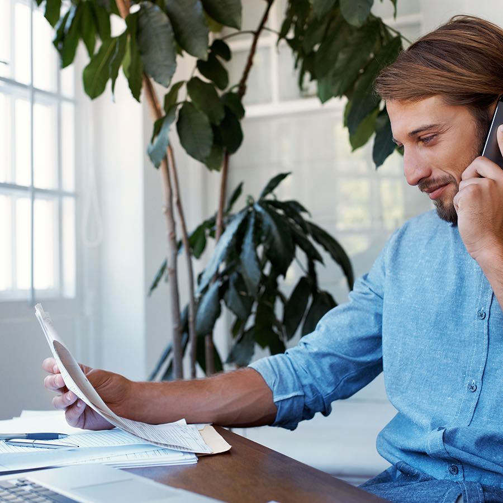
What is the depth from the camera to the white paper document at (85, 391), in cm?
100.3
